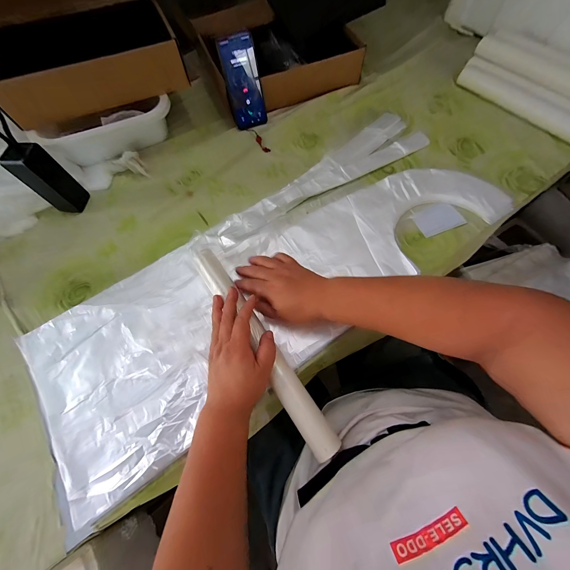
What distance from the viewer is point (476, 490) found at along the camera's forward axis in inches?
7.26

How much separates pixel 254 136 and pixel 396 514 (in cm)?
69.9

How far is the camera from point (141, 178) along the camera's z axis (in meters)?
0.554

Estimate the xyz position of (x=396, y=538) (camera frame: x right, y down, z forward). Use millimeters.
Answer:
(86, 196, 191)

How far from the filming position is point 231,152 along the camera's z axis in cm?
58.9

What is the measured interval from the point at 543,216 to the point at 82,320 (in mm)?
1411

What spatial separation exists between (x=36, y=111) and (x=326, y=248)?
626 millimetres

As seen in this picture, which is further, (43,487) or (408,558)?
(43,487)

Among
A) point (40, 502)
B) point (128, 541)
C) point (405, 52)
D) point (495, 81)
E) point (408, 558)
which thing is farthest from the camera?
point (405, 52)

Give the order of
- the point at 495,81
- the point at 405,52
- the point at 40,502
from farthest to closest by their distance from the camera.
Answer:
the point at 405,52
the point at 495,81
the point at 40,502

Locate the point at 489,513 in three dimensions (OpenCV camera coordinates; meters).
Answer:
(0.142, 0.158, 0.171)

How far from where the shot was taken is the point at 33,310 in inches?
17.49

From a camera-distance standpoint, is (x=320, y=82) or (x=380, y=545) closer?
(x=380, y=545)

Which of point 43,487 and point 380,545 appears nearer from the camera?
point 380,545

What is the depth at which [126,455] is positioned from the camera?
0.343m

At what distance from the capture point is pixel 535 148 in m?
0.533

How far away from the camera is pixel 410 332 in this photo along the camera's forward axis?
1.013ft

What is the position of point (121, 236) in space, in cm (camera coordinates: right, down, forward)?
(-32.6, -9.7, 49.1)

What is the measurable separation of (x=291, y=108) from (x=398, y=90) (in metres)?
0.286

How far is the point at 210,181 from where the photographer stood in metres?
0.554

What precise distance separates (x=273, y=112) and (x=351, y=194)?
333 millimetres

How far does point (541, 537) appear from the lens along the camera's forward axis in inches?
5.75

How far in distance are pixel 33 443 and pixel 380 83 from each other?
1.033 meters
